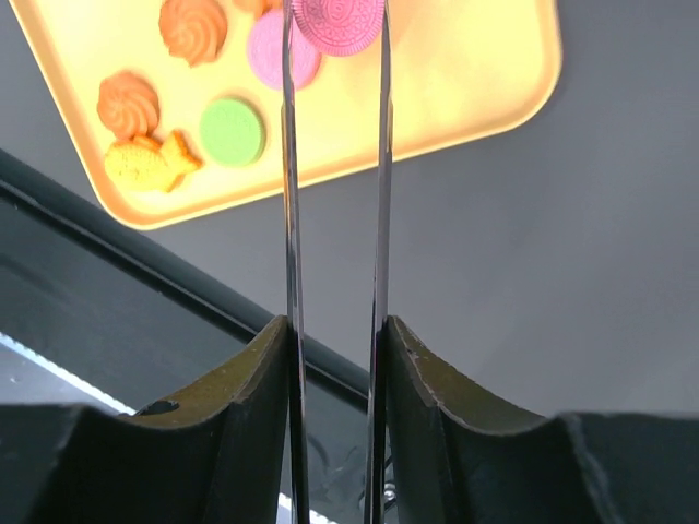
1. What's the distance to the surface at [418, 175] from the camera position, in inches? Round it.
11in
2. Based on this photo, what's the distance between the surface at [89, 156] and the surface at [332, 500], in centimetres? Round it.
33cm
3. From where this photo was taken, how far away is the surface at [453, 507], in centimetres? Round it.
6cm
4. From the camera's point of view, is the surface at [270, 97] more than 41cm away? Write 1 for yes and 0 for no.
0
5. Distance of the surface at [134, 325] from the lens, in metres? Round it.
0.34m
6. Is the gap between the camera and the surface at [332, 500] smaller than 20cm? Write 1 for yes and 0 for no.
0
